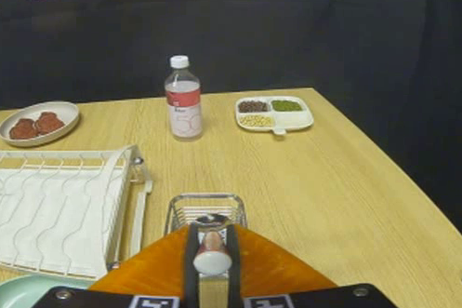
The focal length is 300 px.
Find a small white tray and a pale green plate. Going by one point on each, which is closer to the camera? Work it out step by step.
Small white tray: pixel (288, 119), depth ≈ 58.8 cm
Pale green plate: pixel (11, 298), depth ≈ 23.0 cm
Depths: 23.0 < 58.8
Answer: pale green plate
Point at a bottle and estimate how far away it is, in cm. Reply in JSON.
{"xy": [180, 84], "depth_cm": 50.5}
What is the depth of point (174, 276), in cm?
9.4
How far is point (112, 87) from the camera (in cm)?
82.4
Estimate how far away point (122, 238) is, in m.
0.349
